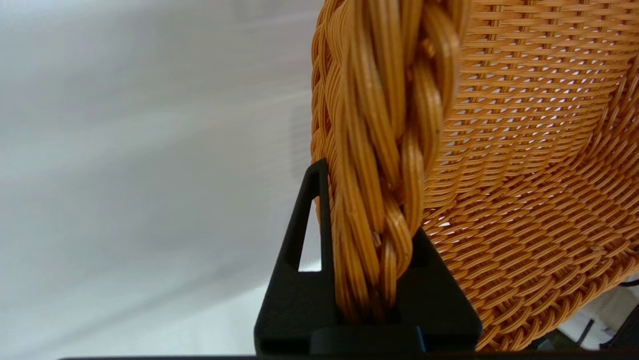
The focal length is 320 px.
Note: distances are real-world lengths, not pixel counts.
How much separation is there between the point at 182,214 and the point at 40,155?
76 mm

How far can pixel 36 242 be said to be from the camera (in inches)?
6.69

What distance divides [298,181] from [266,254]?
2.56 inches

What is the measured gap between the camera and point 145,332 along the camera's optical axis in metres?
0.23

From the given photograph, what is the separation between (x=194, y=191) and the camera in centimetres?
20.1

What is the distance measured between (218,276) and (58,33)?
171 mm

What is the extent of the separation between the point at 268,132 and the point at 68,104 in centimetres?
10.2

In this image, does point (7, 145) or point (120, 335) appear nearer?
point (7, 145)

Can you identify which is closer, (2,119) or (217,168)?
(2,119)

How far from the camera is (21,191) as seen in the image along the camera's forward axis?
15.7cm

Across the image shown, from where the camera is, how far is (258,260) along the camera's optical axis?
0.25 m

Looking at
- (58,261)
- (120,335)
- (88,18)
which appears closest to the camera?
(88,18)

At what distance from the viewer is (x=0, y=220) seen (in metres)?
0.16

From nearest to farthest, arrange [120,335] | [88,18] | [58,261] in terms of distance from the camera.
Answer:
[88,18]
[58,261]
[120,335]

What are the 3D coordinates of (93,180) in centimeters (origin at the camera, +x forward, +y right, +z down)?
(17.0, -12.3, -0.2)

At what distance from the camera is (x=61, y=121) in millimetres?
152

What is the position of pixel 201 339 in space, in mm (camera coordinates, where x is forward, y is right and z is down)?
(257, -99, 124)

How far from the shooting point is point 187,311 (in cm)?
23.9

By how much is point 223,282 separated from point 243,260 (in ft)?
0.07

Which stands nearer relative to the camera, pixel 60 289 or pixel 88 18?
pixel 88 18

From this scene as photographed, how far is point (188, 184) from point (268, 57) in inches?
3.55

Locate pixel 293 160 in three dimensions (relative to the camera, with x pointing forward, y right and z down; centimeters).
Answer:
(22.6, -2.2, -1.7)

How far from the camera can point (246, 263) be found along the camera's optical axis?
24.6 cm
